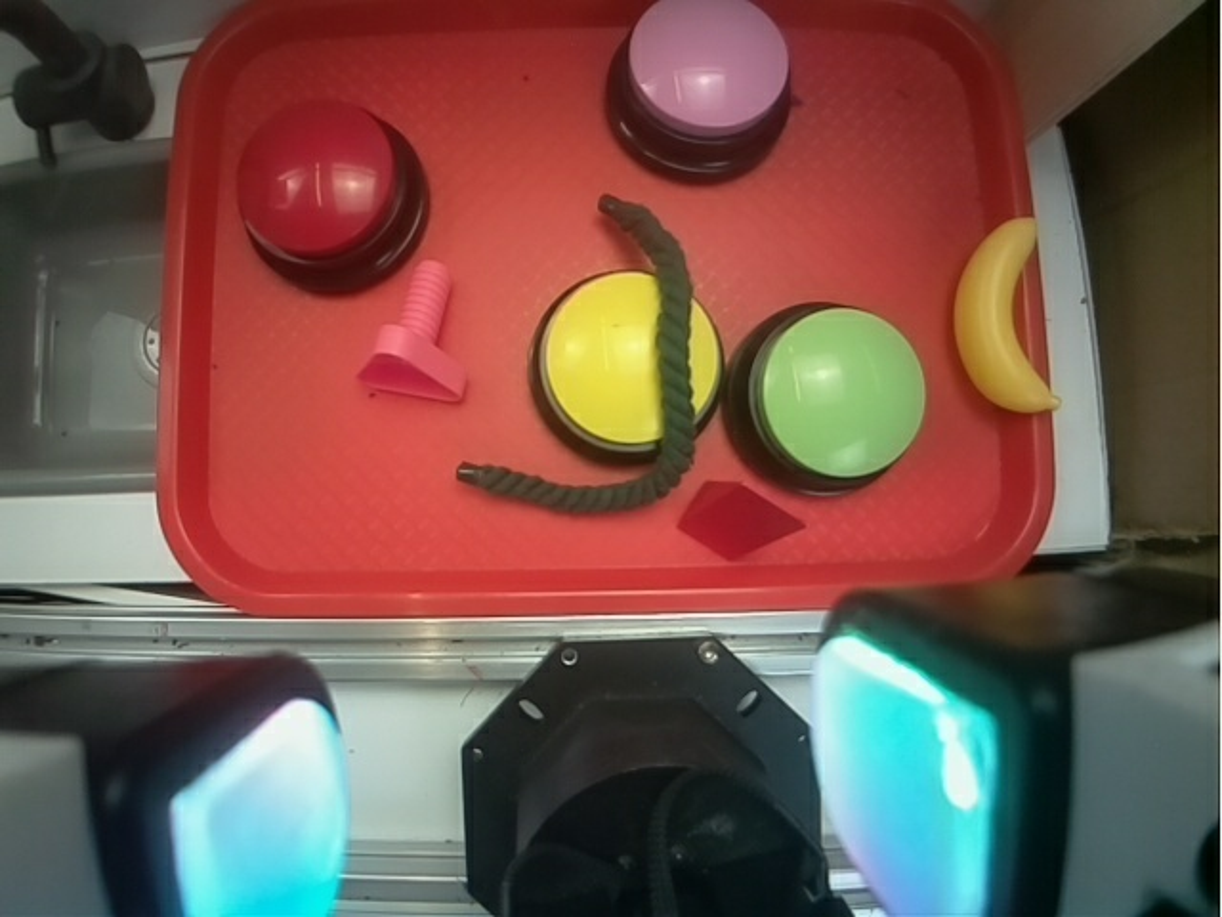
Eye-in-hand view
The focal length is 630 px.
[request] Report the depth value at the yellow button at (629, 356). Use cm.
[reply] Around 25.4 cm
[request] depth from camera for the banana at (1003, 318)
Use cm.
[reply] Around 28.6 cm
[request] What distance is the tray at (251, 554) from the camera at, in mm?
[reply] Around 285 mm
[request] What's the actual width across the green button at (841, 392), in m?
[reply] Around 0.073 m
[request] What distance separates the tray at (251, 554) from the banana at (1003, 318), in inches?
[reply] Around 14.5 in
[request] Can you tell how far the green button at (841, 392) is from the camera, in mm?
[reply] Around 261 mm
